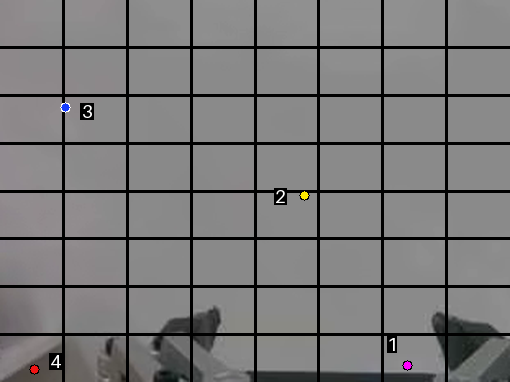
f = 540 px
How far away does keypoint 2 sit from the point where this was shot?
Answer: Roughly 0.657 m
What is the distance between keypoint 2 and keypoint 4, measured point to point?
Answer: Roughly 0.428 m
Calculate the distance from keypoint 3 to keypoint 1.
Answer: Roughly 0.536 m
